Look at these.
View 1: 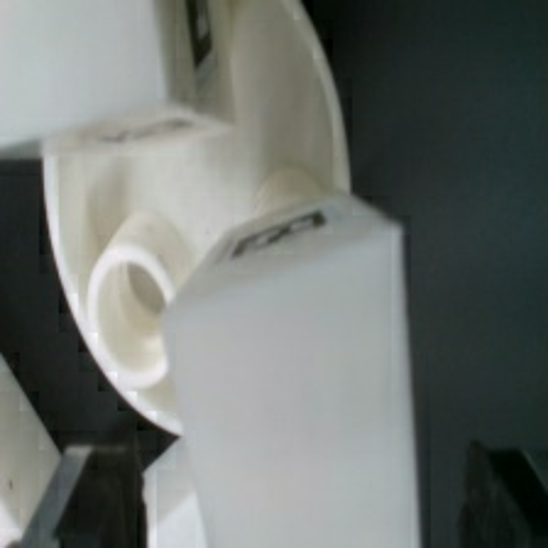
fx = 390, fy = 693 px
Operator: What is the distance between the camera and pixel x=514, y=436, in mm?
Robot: roughly 182 millimeters
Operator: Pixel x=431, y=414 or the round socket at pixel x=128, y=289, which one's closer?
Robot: the round socket at pixel x=128, y=289
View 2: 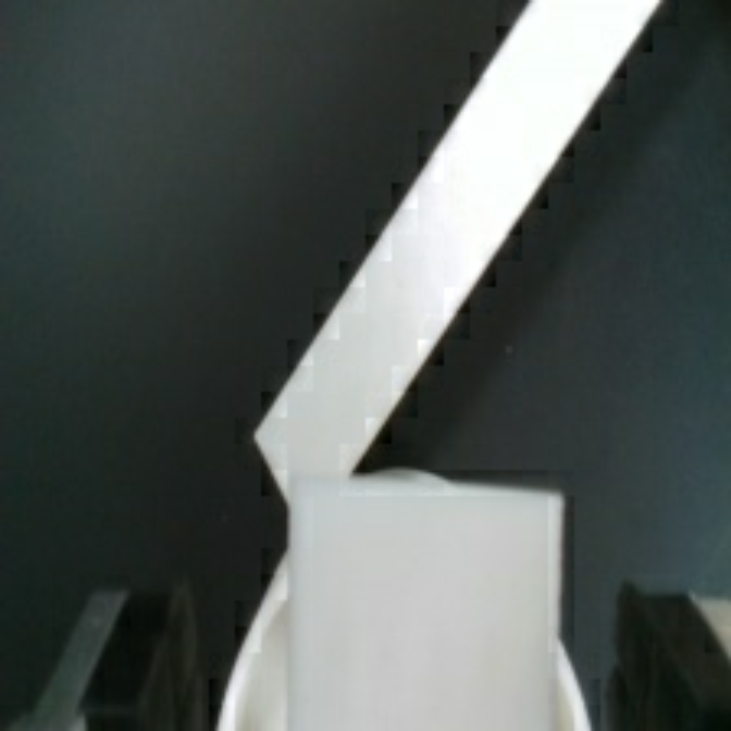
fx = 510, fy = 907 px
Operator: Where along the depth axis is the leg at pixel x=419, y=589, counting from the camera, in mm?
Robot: roughly 73 millimeters
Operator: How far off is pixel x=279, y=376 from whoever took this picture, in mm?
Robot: roughly 159 millimeters
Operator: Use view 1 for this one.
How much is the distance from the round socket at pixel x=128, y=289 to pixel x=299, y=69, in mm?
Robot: roughly 84 millimeters
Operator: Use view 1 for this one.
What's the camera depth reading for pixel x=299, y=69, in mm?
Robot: roughly 134 millimeters
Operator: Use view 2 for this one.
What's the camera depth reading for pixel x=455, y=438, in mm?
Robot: roughly 159 millimeters
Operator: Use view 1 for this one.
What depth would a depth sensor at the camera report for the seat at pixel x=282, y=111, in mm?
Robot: roughly 139 millimeters
